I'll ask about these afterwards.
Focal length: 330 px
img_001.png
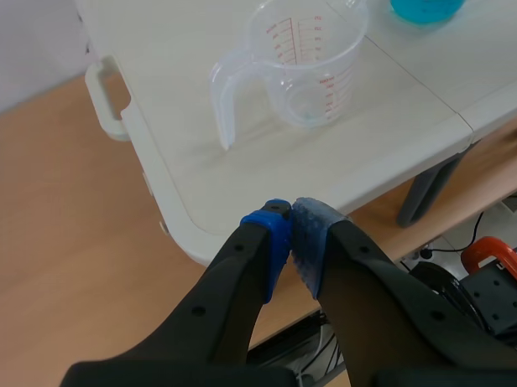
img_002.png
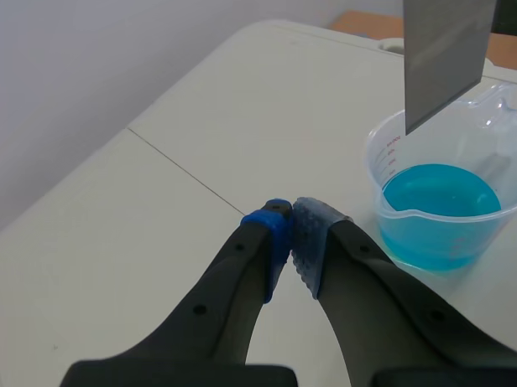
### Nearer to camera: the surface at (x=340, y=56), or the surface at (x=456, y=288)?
The surface at (x=456, y=288).

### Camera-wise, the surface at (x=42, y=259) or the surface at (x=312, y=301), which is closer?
The surface at (x=312, y=301).

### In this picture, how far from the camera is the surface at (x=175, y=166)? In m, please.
Approximately 0.382 metres.

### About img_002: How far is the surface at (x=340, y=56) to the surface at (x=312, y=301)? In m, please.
Approximately 0.303 metres.

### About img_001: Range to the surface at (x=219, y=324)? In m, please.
Approximately 0.065 metres.

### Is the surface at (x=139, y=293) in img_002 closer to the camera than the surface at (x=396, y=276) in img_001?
No.

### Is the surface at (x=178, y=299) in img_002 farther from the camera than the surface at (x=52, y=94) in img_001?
No.

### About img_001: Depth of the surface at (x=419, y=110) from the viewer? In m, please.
Approximately 0.299 metres.

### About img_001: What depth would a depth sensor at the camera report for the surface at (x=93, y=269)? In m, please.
Approximately 0.527 metres.

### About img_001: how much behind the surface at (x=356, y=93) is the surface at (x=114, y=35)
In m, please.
Approximately 0.105 metres.

